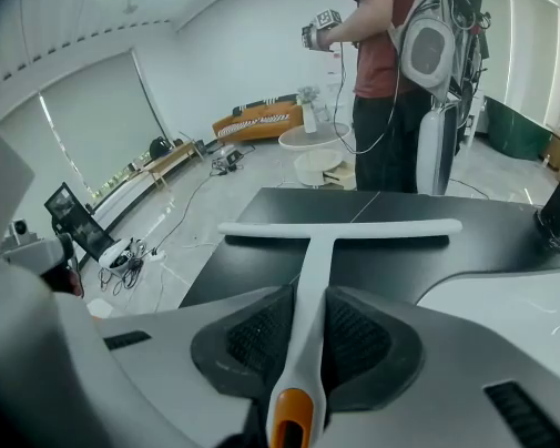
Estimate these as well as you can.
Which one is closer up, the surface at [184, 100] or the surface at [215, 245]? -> The surface at [215, 245]
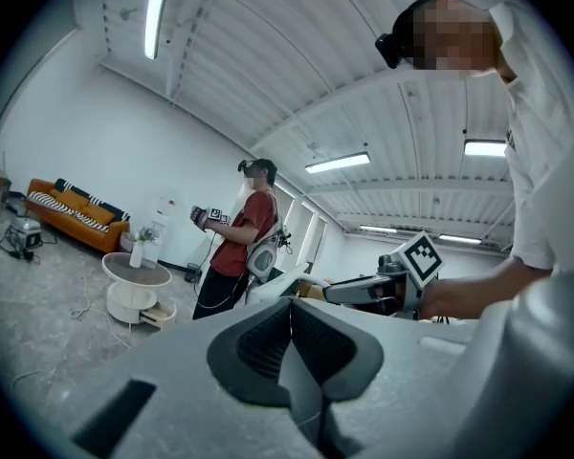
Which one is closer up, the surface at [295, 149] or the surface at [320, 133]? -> The surface at [320, 133]
